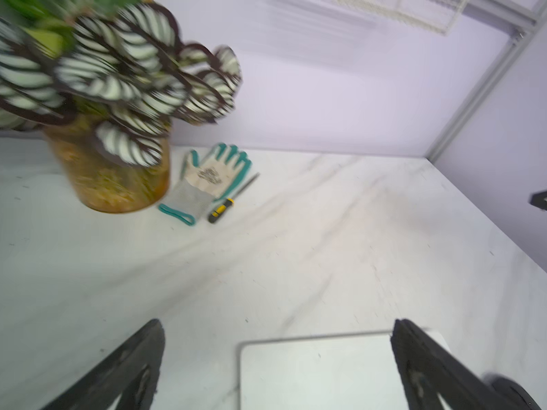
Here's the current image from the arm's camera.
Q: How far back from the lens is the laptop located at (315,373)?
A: 0.270 meters
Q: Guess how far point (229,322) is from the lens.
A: 0.299 meters
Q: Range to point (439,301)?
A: 0.391 meters
